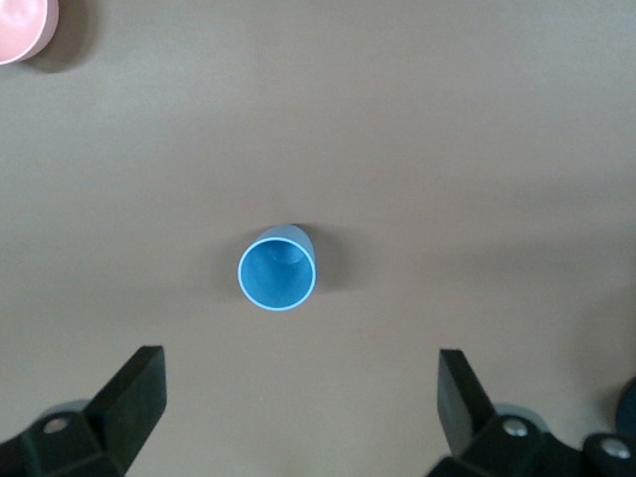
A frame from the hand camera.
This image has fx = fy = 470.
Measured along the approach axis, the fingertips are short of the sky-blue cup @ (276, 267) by 38.5 centimeters.
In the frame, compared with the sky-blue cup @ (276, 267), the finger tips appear lower.
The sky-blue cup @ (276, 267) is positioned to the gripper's left.
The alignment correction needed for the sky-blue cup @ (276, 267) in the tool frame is 5.7 centimeters to the left and 7.7 centimeters down.
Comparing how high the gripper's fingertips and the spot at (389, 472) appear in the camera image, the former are higher.
